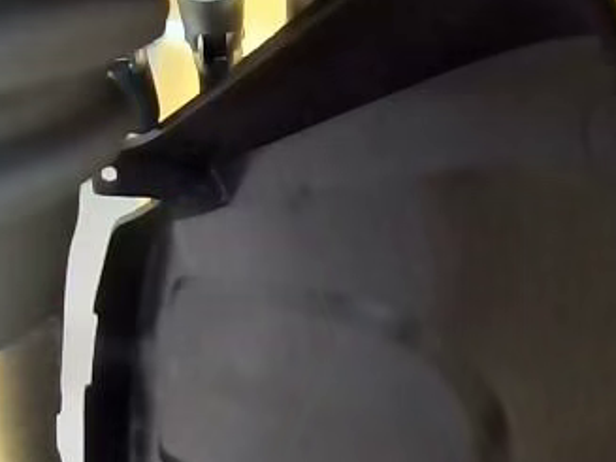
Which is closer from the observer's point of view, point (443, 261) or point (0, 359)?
point (0, 359)

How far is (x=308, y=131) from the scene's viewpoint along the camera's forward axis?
18.1 centimetres

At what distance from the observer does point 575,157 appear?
0.125 metres

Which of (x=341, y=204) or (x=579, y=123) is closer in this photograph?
(x=579, y=123)

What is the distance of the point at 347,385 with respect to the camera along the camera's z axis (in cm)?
16.7

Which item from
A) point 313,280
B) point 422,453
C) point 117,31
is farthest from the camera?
point 313,280

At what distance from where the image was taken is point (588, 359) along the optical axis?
119 millimetres

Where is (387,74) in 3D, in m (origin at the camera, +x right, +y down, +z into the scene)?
(0.019, -0.038, 0.145)

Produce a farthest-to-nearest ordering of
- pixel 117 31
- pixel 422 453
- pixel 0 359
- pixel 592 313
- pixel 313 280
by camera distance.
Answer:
pixel 313 280 → pixel 422 453 → pixel 592 313 → pixel 0 359 → pixel 117 31

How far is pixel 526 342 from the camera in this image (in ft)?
0.427

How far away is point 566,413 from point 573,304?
2.2cm

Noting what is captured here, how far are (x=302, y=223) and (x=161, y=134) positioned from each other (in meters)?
0.055

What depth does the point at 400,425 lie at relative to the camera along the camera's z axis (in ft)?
0.502

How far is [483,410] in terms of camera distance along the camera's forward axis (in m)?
0.137

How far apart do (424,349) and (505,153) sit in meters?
0.051

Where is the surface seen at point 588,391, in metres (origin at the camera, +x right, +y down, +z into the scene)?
(0.054, 0.031, 0.118)

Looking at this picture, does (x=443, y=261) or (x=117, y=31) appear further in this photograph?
(x=443, y=261)

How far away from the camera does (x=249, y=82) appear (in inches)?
5.99

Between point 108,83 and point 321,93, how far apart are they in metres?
0.096

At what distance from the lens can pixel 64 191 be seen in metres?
0.069

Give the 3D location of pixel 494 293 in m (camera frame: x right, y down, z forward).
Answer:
(0.042, 0.014, 0.137)

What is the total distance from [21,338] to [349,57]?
0.092 meters
